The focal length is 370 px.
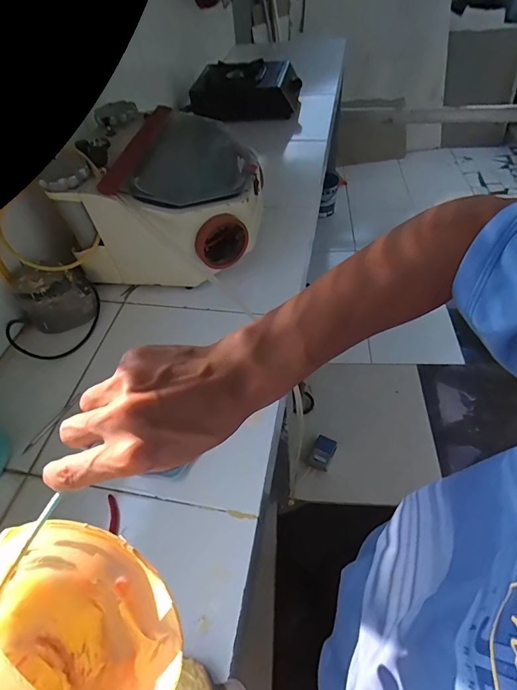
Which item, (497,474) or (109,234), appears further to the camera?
(109,234)

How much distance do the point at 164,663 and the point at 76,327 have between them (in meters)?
0.705

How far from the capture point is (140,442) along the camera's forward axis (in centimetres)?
20.7

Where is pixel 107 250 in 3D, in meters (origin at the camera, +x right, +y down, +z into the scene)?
(-0.327, -0.204, 0.800)

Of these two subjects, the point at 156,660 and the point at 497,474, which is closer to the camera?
the point at 156,660

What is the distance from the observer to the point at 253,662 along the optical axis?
42.51 inches

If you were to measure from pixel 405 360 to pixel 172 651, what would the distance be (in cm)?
151.3

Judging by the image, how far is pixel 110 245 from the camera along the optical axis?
0.785 meters

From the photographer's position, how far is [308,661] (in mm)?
1152

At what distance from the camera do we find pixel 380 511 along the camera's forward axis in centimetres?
133.0

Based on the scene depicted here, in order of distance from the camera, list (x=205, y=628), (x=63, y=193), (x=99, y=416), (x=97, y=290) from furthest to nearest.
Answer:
(x=97, y=290) → (x=63, y=193) → (x=205, y=628) → (x=99, y=416)

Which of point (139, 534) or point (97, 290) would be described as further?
point (97, 290)

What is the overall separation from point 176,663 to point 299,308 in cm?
24.3

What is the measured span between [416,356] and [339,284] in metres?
1.430

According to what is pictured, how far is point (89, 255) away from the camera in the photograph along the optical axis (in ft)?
2.711

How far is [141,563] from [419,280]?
29.1 cm

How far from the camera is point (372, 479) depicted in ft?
4.587

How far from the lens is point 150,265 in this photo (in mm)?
801

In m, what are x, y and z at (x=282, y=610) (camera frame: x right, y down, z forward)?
(0.077, 0.866, 1.214)

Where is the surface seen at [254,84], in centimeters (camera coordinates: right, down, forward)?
(-1.6, -97.3, 138.8)

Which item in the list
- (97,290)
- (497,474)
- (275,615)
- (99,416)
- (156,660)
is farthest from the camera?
(275,615)

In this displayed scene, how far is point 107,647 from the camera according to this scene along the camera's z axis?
0.870 ft

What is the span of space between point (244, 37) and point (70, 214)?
226.0 centimetres
